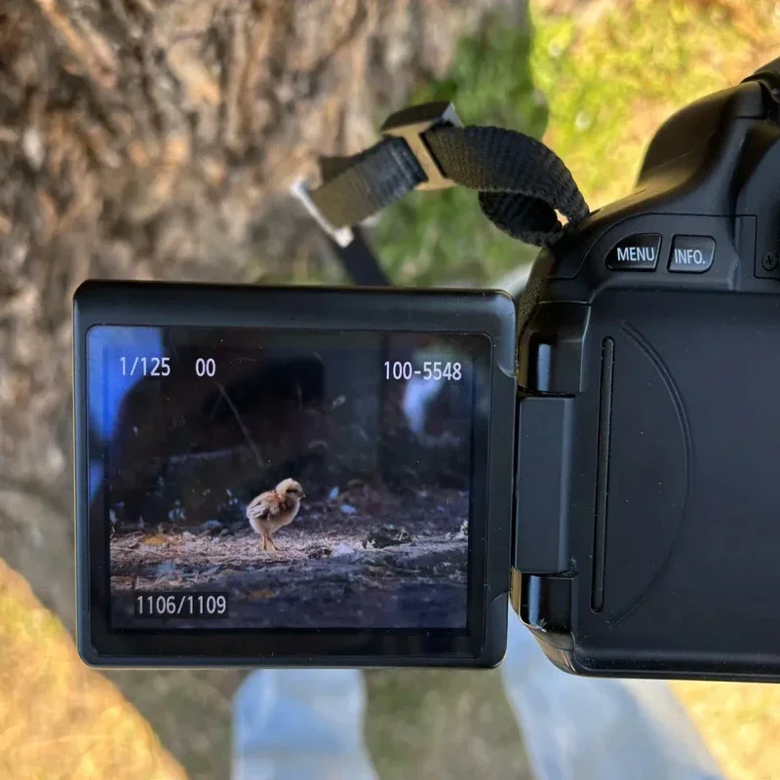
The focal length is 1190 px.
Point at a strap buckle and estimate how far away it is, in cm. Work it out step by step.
Position in the image: (416, 139)
Edges: (416, 105), (435, 188)
Apparent size = sqrt((435 - 416)^2 + (188 - 105)^2) = 85 px
Real size ≈ 1.6 cm
Distance from the camera = focal length * real size / apparent size = 1190 * 1.6 / 85 = 22.4 cm
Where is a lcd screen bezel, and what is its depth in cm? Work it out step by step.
Position in the image: (308, 317)
Edges: (78, 469), (511, 477)
Apparent size = sqrt((511 - 78)^2 + (477 - 469)^2) = 433 px
Real size ≈ 7.4 cm
Distance from the camera = focal length * real size / apparent size = 1190 * 7.4 / 433 = 20.3 cm
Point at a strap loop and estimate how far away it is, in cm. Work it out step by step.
Position in the image: (448, 162)
Edges: (322, 162), (575, 185)
Apparent size = sqrt((575 - 322)^2 + (185 - 162)^2) = 254 px
Real size ≈ 4.8 cm
Distance from the camera = focal length * real size / apparent size = 1190 * 4.8 / 254 = 22.5 cm
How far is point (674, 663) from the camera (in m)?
0.214
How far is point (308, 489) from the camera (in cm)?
20.4
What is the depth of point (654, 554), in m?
0.212
